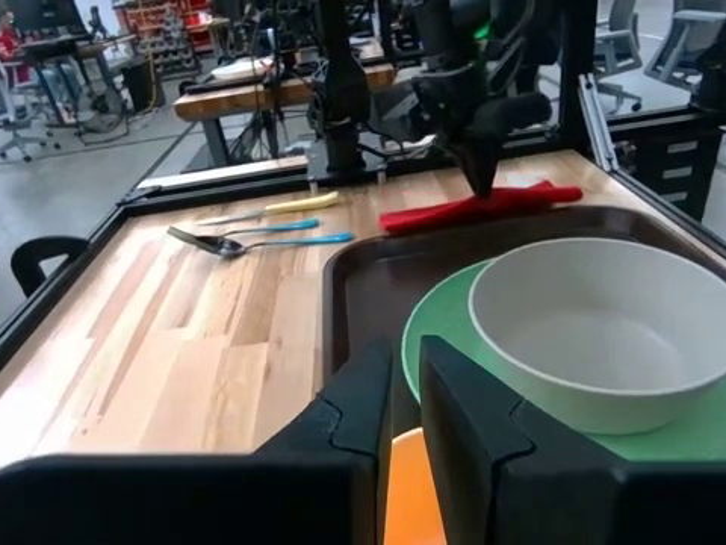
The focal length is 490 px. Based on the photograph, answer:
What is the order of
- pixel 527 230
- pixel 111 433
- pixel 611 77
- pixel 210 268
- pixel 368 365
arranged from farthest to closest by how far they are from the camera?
pixel 611 77 → pixel 210 268 → pixel 527 230 → pixel 111 433 → pixel 368 365

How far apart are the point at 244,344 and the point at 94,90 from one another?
5.29 m

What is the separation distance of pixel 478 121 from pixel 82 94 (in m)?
5.49

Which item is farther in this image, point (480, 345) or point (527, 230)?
point (527, 230)

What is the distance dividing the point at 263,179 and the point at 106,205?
2996mm

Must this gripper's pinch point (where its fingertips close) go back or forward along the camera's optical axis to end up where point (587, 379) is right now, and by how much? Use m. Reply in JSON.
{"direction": "forward", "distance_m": 0.254}

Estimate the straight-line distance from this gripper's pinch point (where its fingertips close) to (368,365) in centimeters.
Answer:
2.2

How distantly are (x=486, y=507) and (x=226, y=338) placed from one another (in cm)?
44.5

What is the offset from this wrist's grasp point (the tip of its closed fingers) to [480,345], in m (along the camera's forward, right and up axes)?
(0.301, 0.088, -0.042)

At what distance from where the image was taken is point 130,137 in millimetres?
4746

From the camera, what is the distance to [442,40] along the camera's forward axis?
47.1cm

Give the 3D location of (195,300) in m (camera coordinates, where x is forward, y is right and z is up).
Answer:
(0.558, -0.190, -0.032)

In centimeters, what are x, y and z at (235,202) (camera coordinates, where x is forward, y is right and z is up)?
(80.2, -20.9, 11.5)

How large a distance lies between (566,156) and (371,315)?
1.539ft

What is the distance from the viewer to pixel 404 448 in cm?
23.7

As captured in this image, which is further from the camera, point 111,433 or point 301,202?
point 301,202

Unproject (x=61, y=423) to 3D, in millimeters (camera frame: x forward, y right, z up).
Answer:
(416, -258, -129)

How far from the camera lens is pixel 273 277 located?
57.7 centimetres

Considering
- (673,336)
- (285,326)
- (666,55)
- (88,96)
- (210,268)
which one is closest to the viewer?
(673,336)

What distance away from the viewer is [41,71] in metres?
4.44

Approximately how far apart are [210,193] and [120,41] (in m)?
4.80

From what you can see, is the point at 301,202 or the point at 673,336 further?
the point at 301,202

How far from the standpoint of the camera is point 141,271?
63.6 cm

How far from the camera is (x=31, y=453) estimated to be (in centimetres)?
39.1

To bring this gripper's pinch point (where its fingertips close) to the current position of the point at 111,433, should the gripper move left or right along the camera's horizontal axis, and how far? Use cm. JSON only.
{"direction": "left", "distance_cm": 21.7}

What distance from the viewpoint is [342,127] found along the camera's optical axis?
2.489ft

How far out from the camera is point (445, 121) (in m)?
0.50
